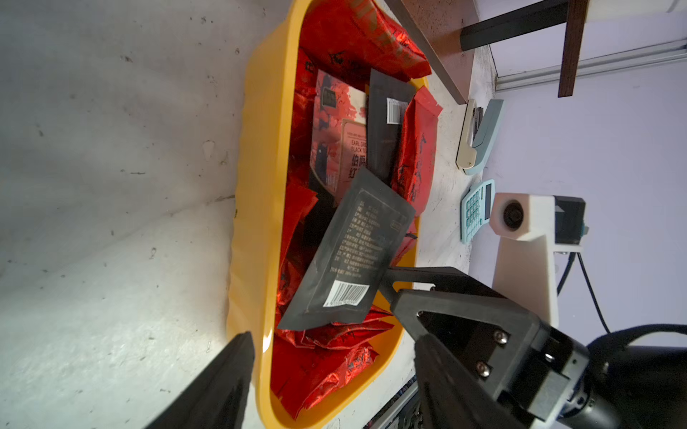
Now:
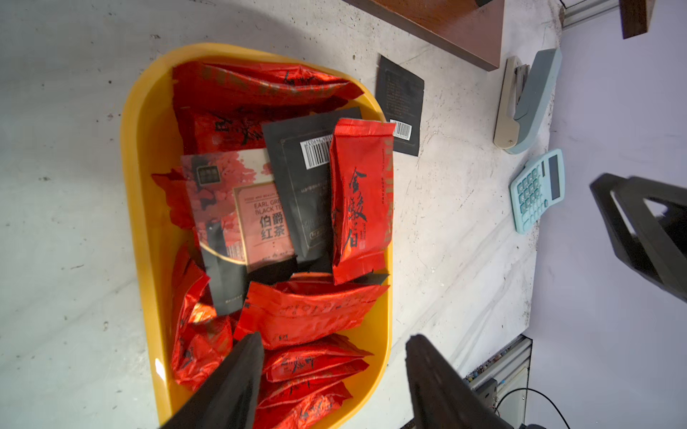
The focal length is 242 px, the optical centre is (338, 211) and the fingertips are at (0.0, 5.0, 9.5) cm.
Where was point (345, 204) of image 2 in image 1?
[415, 161]
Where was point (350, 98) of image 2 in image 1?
[413, 76]
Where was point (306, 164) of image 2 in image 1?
[387, 118]
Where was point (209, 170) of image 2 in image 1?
[330, 93]
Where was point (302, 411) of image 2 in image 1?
[349, 361]
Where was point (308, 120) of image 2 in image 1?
[393, 81]
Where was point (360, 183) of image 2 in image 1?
[422, 147]
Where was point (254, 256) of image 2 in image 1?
[341, 192]
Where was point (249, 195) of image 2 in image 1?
[350, 130]
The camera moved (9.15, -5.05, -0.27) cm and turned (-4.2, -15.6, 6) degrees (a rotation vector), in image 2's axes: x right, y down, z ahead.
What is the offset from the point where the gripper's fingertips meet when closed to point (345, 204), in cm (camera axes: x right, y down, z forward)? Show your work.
Match in image 1: (415, 161)
Lens distortion: small
Without the rotation = (415, 161) rotated by (4.2, 15.6, -6) degrees = (491, 121)
Parallax in x = 491 - 345 = 146 px
Pixels from centre = 491 - 338 = 153 px
Depth = (focal length × move right - pixels from centre × move ahead) / parallax = (242 × 9.15 - 153 × (-0.27)) / 146 = (2214.3 - (-41.31)) / 146 = 2255.61 / 146 = 15.4 cm
Right of the camera = (x - centre x) × depth / focal length = (345 - 338) × 15.4 / 242 = 0.4 cm
Down from the camera = (y - centre y) × depth / focal length = (204 - 211) × 15.4 / 242 = -0.4 cm
From the fingertips = (right, down, depth) - fingertips = (0.4, -0.4, 15.4) - (0.0, 5.0, 9.5) = (0.4, -5.4, 5.9) cm
Is that point where the fingertips would close? no
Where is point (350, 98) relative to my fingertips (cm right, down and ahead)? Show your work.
Match in image 1: (413, 76)
Lens distortion: small
Without the rotation = (413, 76) rotated by (4.2, 15.6, -6) degrees = (481, 19)
Parallax in x = 481 - 350 = 131 px
Pixels from centre = 481 - 338 = 143 px
Depth = (focal length × move right - pixels from centre × move ahead) / parallax = (242 × 9.15 - 143 × (-0.27)) / 131 = (2214.3 - (-38.61)) / 131 = 2252.91 / 131 = 17.2 cm
Right of the camera ≈ 0.9 cm
Down from the camera ≈ -7.6 cm
From the fingertips = (right, down, depth) - fingertips = (0.9, -7.6, 17.2) - (0.0, 5.0, 9.5) = (0.9, -12.6, 7.7) cm
Is that point where the fingertips would close? no
